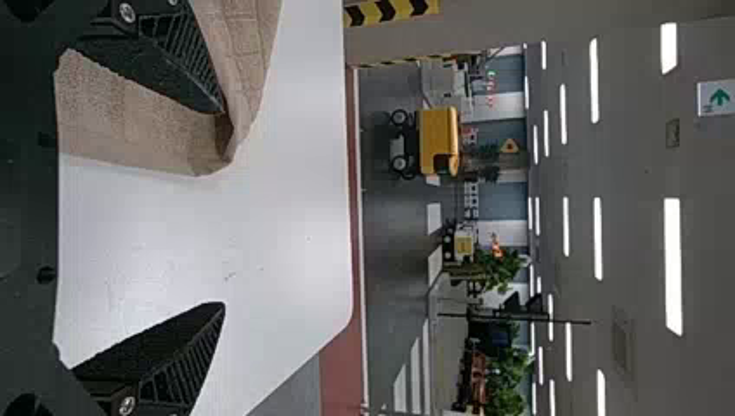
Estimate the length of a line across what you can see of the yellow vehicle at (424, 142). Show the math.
Real size ≈ 71.7 cm
Edge pixels: (424, 110), (424, 174)
Size in pixels = 174 - 110 = 64 px
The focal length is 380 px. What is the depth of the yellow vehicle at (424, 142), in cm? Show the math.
Depth = focal length * real size / size in pixels = 380 * 71.7 / 64 = 425.7 cm
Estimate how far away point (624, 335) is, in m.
4.826
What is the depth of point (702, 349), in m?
3.054
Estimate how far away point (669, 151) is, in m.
3.499
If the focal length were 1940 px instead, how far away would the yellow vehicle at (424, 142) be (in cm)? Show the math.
Depth = focal length * real size / size in pixels = 1940 * 71.7 / 64 = 2173.4 cm
